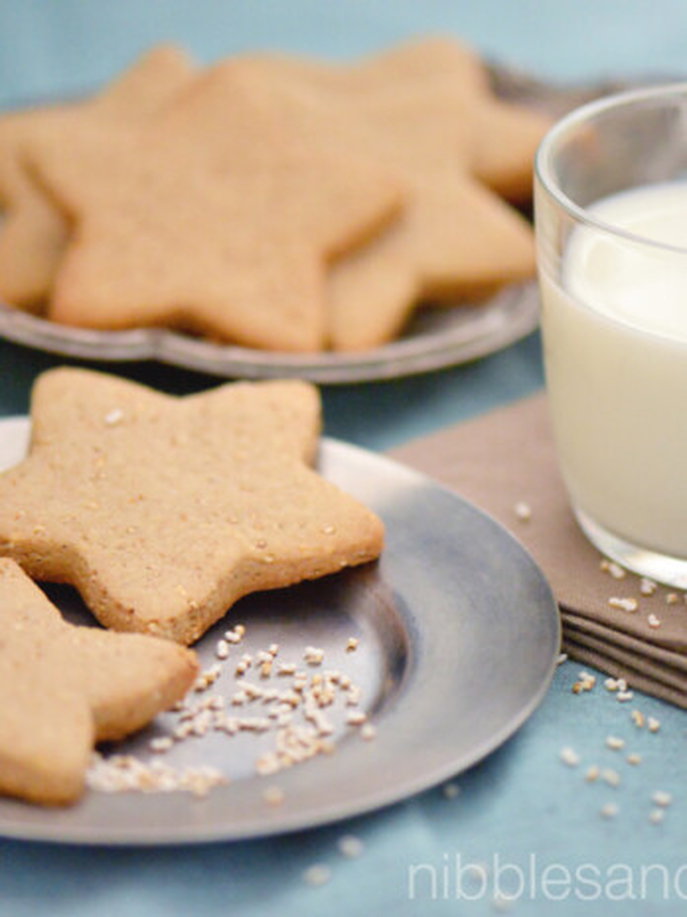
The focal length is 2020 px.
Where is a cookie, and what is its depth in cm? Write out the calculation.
Pixel: (212, 216)
Edge pixels: (74, 240), (401, 188)
Size in pixels = sqrt((401 - 74)^2 + (240 - 188)^2) = 331 px
Real size: about 8.2 cm
Depth = focal length * real size / size in pixels = 2020 * 8.2 / 331 = 50.0 cm
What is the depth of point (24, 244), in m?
0.51
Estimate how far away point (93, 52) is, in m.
0.65
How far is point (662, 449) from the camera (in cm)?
40.4
